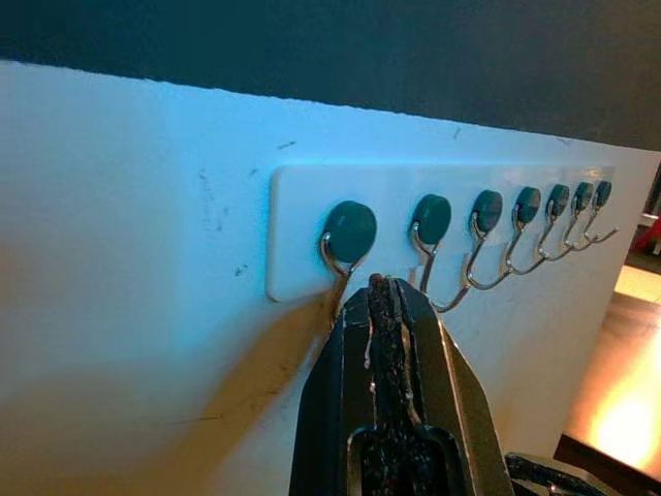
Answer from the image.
<question>What's the range from the camera to the surface at column 282, row 101 (meters)?</question>
<answer>0.102 metres</answer>
<question>What's the range from the camera to the surface at column 586, row 175 (meters)?</question>
<answer>0.258 metres</answer>
<question>What's the range from the camera to the surface at column 138, row 29 (meters)?</question>
<answer>0.078 metres</answer>
